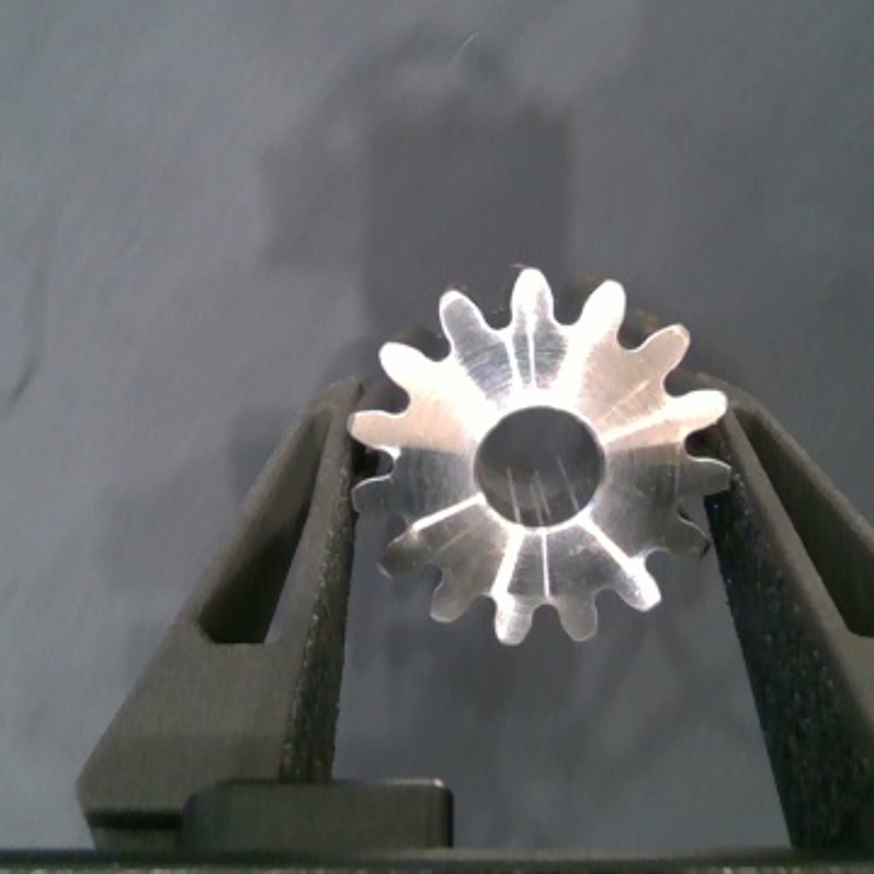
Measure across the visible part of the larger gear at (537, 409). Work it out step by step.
Physical size ≈ 4.4 cm
Opposite edges: (527, 267), (551, 607)
Size in the image = √((551 − 527)² + (607 − 267)²) = 341 px
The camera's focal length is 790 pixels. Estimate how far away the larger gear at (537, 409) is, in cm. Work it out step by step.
Distance = focal length × physical size / size in the image = 790 × 4.4 / 341 = 10.2 cm
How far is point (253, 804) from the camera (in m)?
0.060
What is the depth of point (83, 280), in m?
0.162
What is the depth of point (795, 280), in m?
0.166
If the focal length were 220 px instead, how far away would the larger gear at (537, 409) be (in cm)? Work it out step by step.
Distance = focal length × physical size / size in the image = 220 × 4.4 / 341 = 2.8 cm
